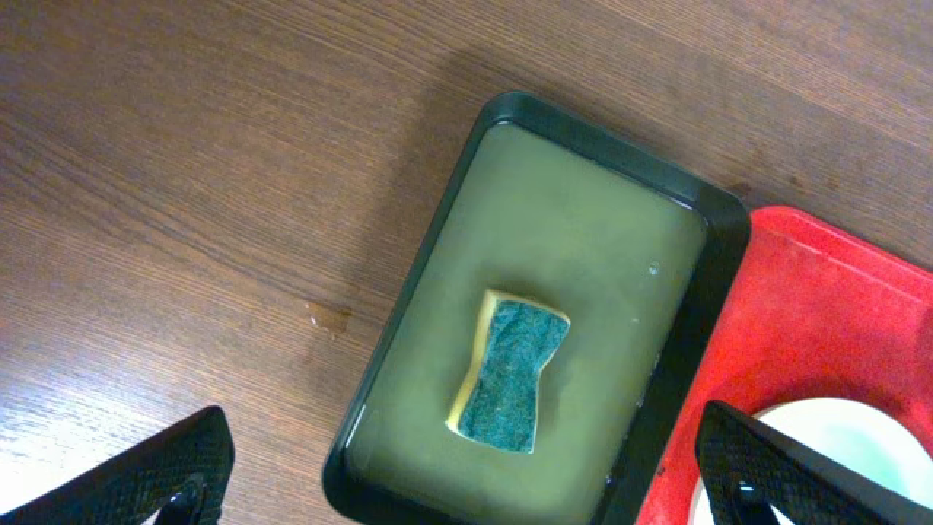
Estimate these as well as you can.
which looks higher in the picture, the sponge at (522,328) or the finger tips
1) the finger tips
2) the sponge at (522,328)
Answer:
2
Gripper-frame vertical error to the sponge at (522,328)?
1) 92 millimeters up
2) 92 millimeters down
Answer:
2
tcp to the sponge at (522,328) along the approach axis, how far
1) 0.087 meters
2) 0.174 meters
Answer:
2
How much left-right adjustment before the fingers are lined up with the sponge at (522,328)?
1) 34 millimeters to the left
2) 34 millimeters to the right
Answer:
2
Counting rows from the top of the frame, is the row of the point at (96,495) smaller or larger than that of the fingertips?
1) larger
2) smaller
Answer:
1
